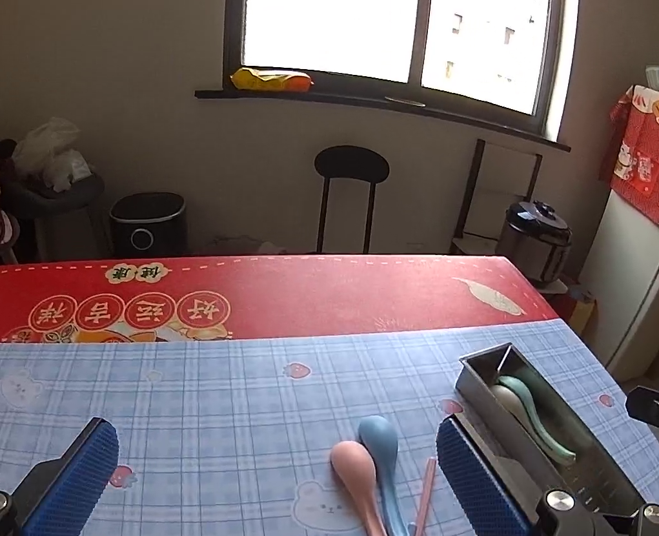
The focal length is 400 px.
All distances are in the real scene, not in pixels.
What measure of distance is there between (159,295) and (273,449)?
0.288 m

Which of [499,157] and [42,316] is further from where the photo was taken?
[499,157]

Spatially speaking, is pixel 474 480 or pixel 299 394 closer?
pixel 474 480

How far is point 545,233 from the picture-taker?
122.3 cm

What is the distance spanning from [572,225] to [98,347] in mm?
2054

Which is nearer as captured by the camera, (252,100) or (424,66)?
(252,100)

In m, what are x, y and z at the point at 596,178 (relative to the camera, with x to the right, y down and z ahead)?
(1.361, -0.475, 1.642)

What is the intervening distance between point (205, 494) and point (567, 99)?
187.6 centimetres

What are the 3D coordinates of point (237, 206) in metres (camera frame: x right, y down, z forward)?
(-0.305, -0.208, 1.297)

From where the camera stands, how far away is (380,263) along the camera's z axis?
0.676 m

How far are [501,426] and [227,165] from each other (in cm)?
110.9

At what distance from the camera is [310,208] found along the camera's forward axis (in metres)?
1.371

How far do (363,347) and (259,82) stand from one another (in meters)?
0.957

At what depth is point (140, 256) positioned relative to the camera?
1.051 meters

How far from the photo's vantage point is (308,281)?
0.593 metres

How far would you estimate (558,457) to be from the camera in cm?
34.0

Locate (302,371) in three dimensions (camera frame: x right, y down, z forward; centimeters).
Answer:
(-2.9, 11.4, 43.1)

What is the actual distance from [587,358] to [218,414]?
54.4 centimetres

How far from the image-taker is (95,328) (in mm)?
434

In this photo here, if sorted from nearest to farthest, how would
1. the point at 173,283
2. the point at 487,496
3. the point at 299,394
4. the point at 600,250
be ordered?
1. the point at 487,496
2. the point at 299,394
3. the point at 173,283
4. the point at 600,250

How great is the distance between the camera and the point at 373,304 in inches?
22.29

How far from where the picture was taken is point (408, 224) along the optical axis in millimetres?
1517

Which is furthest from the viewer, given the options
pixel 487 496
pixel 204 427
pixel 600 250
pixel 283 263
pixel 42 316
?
pixel 600 250
